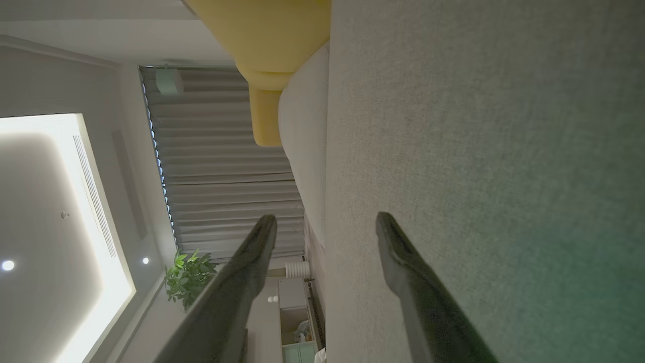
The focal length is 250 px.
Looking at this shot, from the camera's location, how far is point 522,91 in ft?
0.286

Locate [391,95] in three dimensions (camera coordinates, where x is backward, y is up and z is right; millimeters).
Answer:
(-168, 73, 47)

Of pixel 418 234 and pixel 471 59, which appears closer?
pixel 471 59

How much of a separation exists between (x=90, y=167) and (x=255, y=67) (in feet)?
7.562

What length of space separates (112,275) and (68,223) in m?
0.819

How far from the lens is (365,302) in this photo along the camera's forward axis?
0.231m

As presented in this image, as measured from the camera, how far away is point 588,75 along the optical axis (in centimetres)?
6.8

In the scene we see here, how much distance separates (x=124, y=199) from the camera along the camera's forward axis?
3.034m

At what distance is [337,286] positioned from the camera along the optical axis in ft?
1.089

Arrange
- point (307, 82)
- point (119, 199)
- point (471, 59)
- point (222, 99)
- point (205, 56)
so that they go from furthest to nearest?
point (222, 99) → point (119, 199) → point (205, 56) → point (307, 82) → point (471, 59)

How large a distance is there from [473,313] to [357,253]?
0.135 m

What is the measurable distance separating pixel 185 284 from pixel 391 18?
3.753 metres

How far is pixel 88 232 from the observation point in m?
2.472

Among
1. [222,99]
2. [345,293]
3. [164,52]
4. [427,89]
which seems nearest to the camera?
[427,89]

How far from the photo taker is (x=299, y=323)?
2.922 meters

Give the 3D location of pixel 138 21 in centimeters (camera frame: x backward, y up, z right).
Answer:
(-144.8, 110.2, -112.2)

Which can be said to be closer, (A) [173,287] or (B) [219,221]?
(A) [173,287]

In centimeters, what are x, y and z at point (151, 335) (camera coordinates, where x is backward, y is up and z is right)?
(-277.7, -153.3, -196.7)

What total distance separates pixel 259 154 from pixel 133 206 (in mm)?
1793

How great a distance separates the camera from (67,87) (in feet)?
7.291

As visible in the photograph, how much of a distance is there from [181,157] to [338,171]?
385.9cm

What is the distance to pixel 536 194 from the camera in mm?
86
